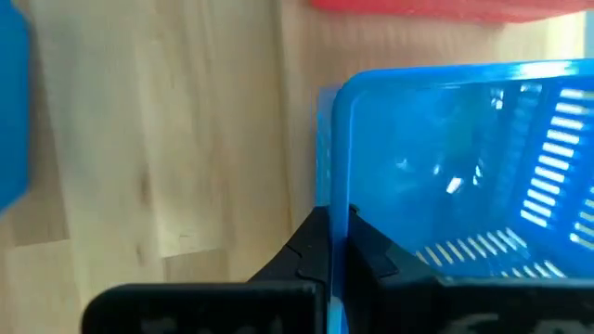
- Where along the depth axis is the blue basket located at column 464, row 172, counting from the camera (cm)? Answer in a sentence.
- The estimated depth of the blue basket located at column 464, row 172 from the camera is 20.0 centimeters.
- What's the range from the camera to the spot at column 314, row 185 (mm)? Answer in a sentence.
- The estimated depth of the spot at column 314, row 185 from the camera is 197 millimeters.
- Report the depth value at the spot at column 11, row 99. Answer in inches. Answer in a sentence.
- The spot at column 11, row 99 appears at a camera distance of 5.8 inches.
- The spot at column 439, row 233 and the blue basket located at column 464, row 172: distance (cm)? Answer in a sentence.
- distance from the spot at column 439, row 233 to the blue basket located at column 464, row 172 is roughly 4.4 centimeters
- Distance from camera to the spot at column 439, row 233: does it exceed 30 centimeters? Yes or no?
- no
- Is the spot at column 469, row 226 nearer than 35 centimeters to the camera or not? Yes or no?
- yes
